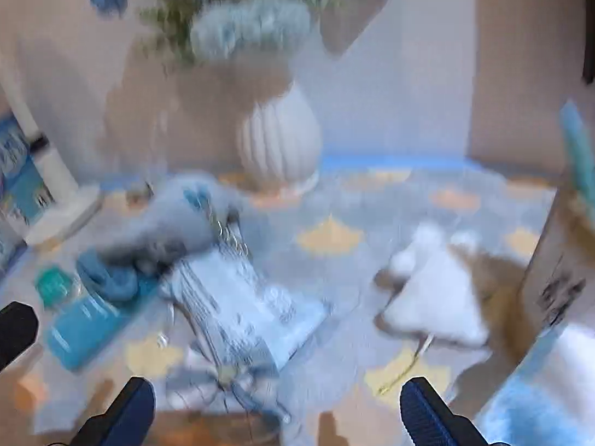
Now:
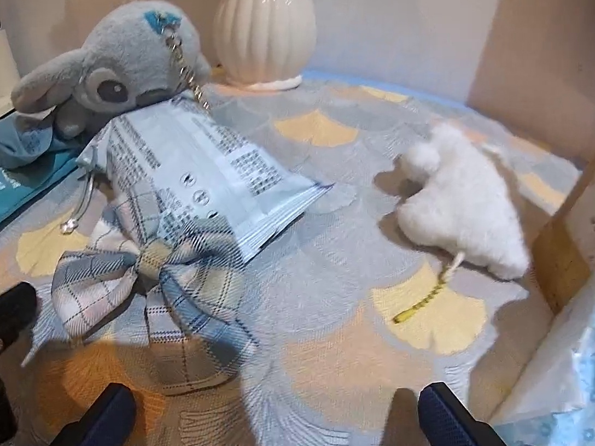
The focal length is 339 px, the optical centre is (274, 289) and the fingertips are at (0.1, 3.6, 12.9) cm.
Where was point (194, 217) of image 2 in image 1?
[246, 346]
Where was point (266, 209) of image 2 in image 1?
[292, 330]
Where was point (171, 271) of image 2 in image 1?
[237, 381]
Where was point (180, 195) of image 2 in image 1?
[235, 331]
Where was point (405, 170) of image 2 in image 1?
[390, 276]
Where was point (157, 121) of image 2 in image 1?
[212, 273]
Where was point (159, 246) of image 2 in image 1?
[229, 368]
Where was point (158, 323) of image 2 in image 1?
[233, 409]
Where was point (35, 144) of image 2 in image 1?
[125, 282]
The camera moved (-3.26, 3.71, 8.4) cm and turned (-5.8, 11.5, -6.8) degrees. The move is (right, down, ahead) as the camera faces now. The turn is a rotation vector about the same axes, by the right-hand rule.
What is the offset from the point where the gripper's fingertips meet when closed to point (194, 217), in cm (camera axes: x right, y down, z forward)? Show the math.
Same point in image 1: (246, 346)
Lens distortion: small
With the camera's turn undone = (246, 346) rotated by (5.8, -11.5, 6.8) degrees = (171, 305)
Disparity in y = 305 - 217 = 88 px
Pixels from centre = 305 - 289 = 16 px
Depth = (focal length * move down - pixels from centre * move ahead) / disparity = (339 * 3.71 - 16 * 8.4) / 88 = (1257.69 - 134.4) / 88 = 1123.29 / 88 = 12.8 cm
Right of the camera = (x - centre x) * depth / focal length = (194 - 274) * 12.8 / 339 = -3.0 cm
Down from the camera = (y - centre y) * depth / focal length = (217 - 289) * 12.8 / 339 = -2.7 cm
From the fingertips = (right, down, depth) - fingertips = (-3.0, -2.7, 12.8) - (0.1, 3.6, 12.9) = (-3.1, -6.3, -0.1) cm
Between the fingers? no
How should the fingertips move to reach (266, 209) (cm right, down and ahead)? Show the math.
Same point in image 1: (292, 330)
Lens distortion: small
With the camera's turn undone = (292, 330) rotated by (5.8, -11.5, 6.8) degrees = (221, 293)
Disparity in y = 293 - 209 = 84 px
Pixels from centre = 293 - 289 = 4 px
Depth = (focal length * move down - pixels from centre * move ahead) / disparity = (339 * 3.71 - 4 * 8.4) / 84 = (1257.69 - 33.6) / 84 = 1224.09 / 84 = 14.6 cm
Right of the camera = (x - centre x) * depth / focal length = (266 - 274) * 14.6 / 339 = -0.3 cm
Down from the camera = (y - centre y) * depth / focal length = (209 - 289) * 14.6 / 339 = -3.4 cm
From the fingertips = (right, down, depth) - fingertips = (-0.3, -3.4, 14.6) - (0.1, 3.6, 12.9) = (-0.4, -7.0, 1.7) cm
Between the fingers? no
